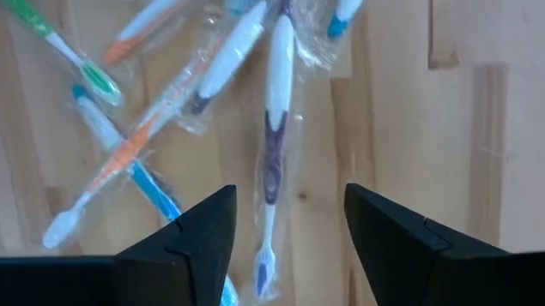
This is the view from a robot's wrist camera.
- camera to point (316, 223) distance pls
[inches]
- 7.3 inches.
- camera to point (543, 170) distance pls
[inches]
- 6.6 inches.
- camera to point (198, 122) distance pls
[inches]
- 7.1 inches.
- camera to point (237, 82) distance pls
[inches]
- 6.8 inches.
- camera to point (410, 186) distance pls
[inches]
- 6.9 inches.
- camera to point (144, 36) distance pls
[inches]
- 6.8 inches.
